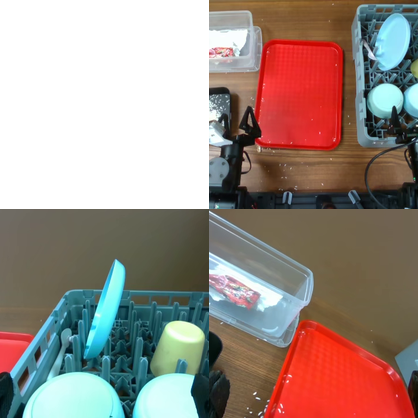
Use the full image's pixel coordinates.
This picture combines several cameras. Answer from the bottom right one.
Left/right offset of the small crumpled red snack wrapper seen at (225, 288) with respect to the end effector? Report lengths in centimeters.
Left by 15.9 cm
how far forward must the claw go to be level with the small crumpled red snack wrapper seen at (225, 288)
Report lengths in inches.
9.4 in
